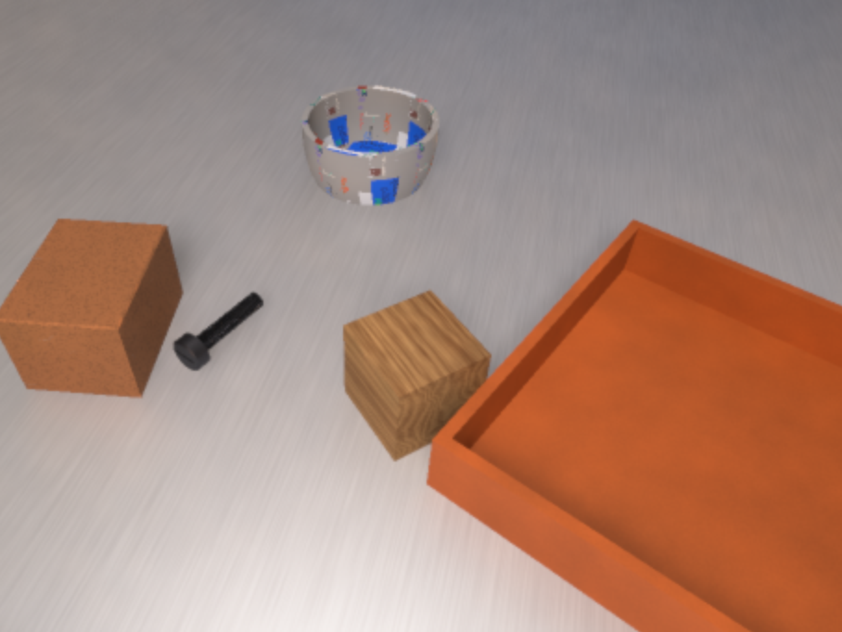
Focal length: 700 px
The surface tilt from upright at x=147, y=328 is 0°.
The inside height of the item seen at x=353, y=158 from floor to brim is 30 millimeters.
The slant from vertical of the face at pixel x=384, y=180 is 7°.
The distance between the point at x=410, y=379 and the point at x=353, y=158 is 147 millimeters.
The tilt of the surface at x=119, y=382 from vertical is 0°.
